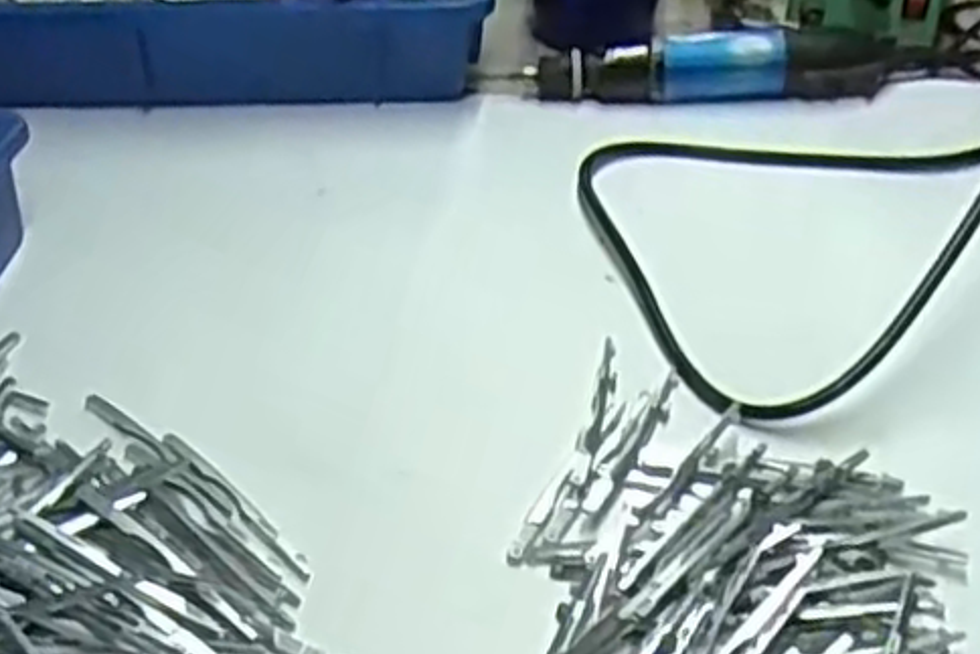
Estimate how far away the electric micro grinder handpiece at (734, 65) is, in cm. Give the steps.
Opposite edges: (474, 74), (939, 59)
Real span: about 27.8 cm
Span in the image = sqrt((939 - 474)^2 + (74 - 59)^2) = 465 px
Focal length: about 1200 px
Depth = focal length * real span / span in the image = 1200 * 27.8 / 465 = 71.7 cm
